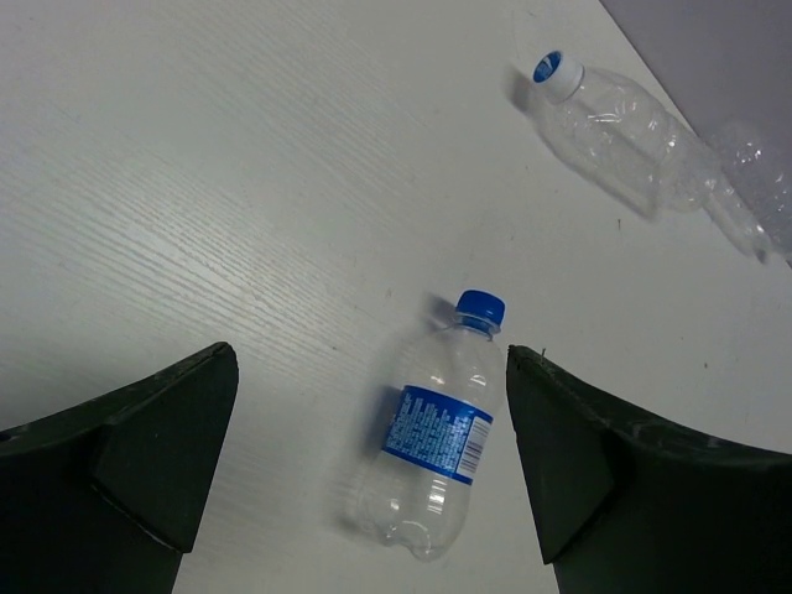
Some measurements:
longest extent of the bottle at (413, 500):
15.6 centimetres
the bottle at (413, 500) span across:
5.4 centimetres
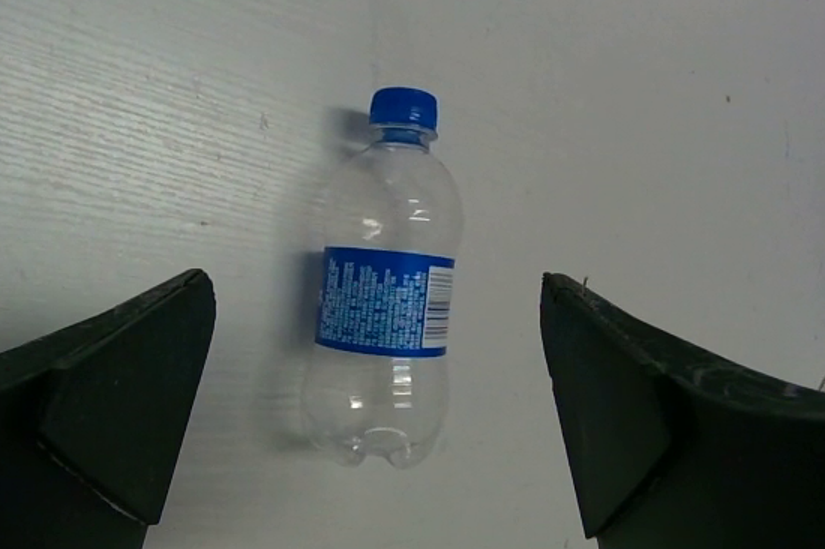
longest extent of the blue cap at (398, 105):
2.9 centimetres
the blue cap at (398, 105) span across:
1.6 centimetres
